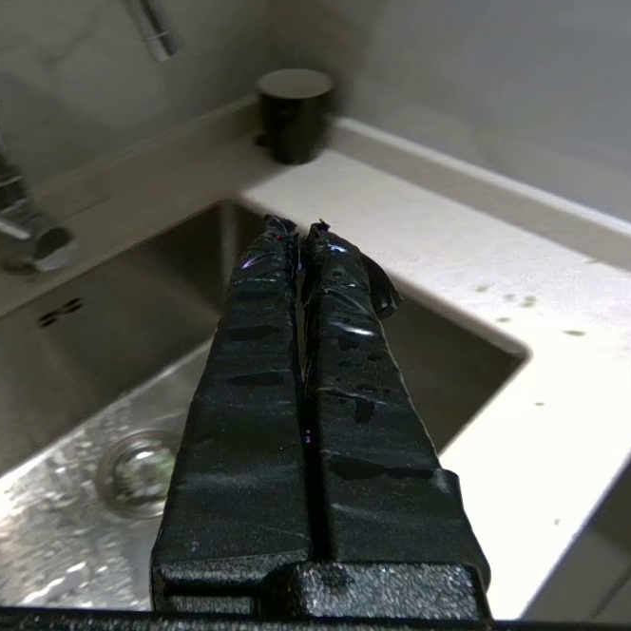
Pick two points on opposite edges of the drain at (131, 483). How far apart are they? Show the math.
True span ≈ 10.5 cm
Endpoints: (124, 516), (144, 432)
Apparent span = √((144 - 124)² + (516 - 432)²) = 86 px
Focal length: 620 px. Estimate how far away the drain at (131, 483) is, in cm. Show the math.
Depth = focal length · true span / apparent span = 620 · 10.5 / 86 = 75.7 cm
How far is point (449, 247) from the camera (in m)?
0.669
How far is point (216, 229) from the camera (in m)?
0.789
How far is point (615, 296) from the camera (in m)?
0.602
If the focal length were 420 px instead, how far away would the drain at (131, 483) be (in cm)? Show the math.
Depth = focal length · true span / apparent span = 420 · 10.5 / 86 = 51.3 cm
